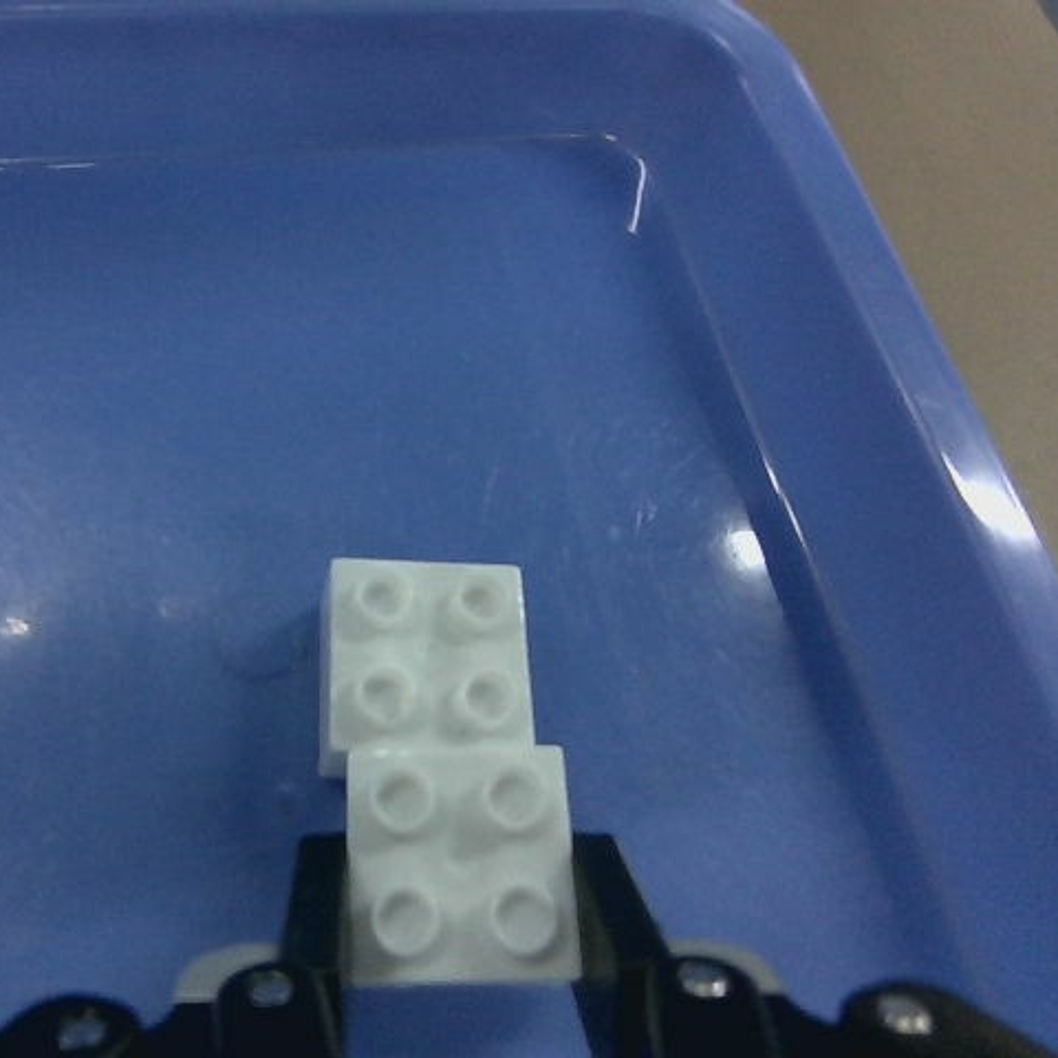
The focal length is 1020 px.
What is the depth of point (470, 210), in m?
0.230
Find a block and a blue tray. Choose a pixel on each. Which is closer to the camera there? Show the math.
Block: at (457, 832), depth ≈ 14.4 cm
Blue tray: at (91, 320), depth ≈ 20.4 cm
Compare the depths: 14.4 < 20.4
Closer to the camera: block
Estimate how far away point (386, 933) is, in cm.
13.6
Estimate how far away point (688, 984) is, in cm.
11.1
